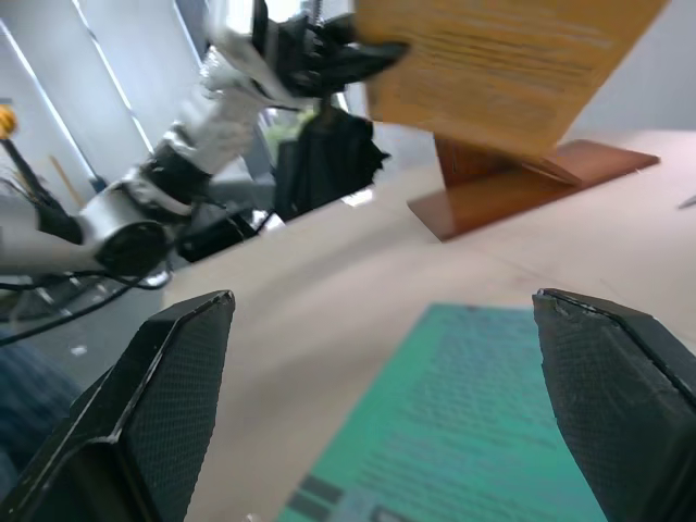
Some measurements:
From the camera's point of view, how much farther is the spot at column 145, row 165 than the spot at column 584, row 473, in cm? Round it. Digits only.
32
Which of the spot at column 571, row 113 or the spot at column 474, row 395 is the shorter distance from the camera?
spot at column 474, row 395
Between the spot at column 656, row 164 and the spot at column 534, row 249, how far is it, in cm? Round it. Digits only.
23
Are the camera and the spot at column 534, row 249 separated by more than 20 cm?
yes
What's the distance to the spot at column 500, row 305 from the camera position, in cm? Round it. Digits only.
35
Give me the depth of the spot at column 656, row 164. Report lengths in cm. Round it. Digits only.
49
